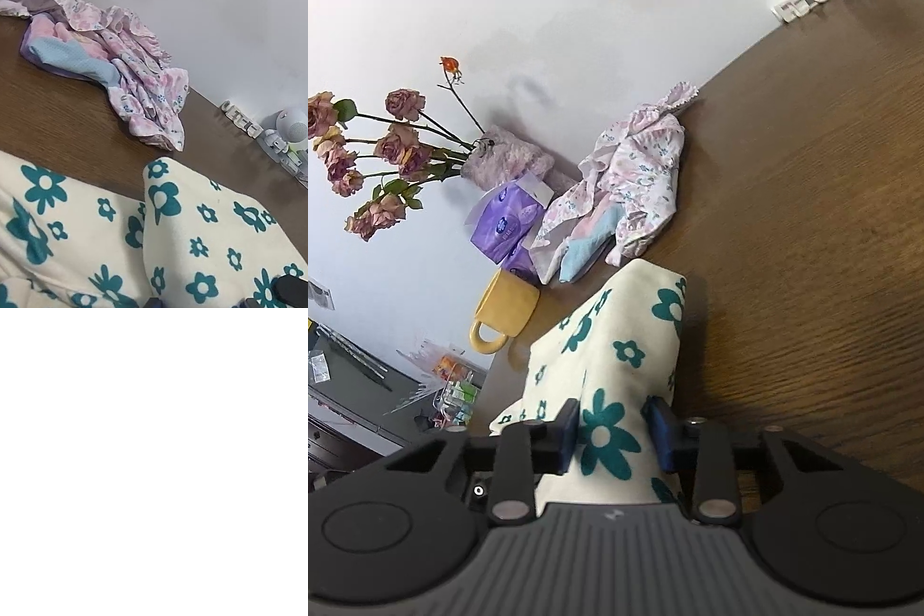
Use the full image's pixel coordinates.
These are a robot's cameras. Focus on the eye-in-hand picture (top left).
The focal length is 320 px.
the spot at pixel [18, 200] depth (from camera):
14.9 cm
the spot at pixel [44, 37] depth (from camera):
30.5 cm
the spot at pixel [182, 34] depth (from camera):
62.9 cm
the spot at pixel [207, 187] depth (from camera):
20.2 cm
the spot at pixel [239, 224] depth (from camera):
19.0 cm
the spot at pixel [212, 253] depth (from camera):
15.7 cm
